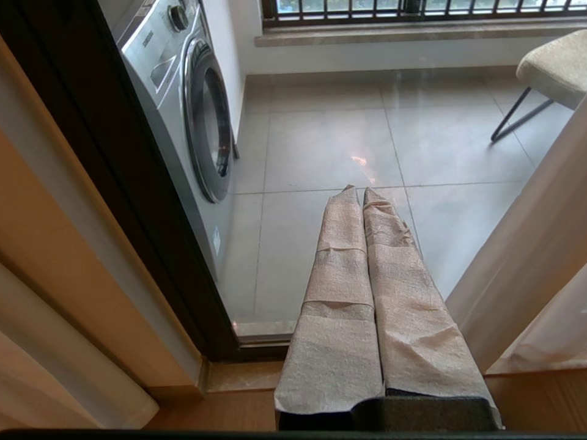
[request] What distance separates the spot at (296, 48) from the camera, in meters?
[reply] Maybe 1.884 m.
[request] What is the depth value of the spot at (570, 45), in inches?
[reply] The spot at (570, 45) sits about 57.3 in away.
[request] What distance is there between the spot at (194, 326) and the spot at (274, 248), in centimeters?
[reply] ~49.1 cm
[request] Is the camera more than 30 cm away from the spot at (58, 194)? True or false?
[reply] true
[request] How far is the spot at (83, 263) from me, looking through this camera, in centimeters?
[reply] Estimated at 66.8 cm.
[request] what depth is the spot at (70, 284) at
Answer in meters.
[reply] Roughly 0.712 m.
